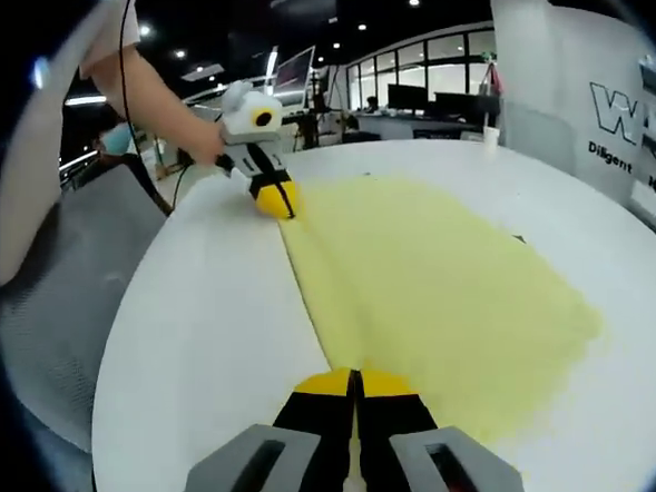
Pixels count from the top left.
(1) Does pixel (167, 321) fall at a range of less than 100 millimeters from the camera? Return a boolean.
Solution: false
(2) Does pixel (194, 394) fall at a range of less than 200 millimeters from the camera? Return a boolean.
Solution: true
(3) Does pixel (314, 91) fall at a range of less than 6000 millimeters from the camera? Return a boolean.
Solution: true
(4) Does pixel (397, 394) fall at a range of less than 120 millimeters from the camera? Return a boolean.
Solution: true
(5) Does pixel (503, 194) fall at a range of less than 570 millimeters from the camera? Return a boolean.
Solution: true
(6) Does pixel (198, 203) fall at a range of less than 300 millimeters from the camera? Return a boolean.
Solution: false
